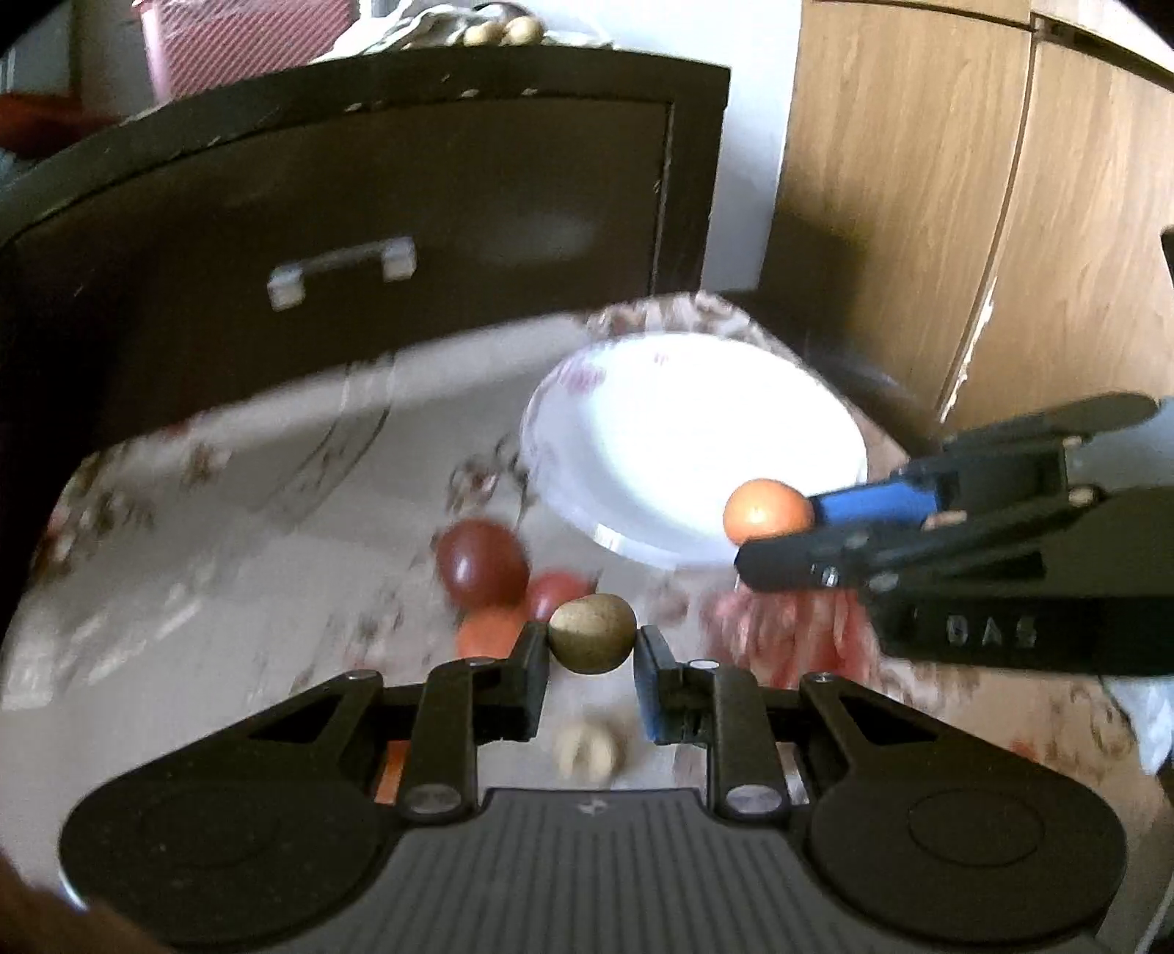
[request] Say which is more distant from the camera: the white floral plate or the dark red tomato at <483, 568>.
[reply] the white floral plate
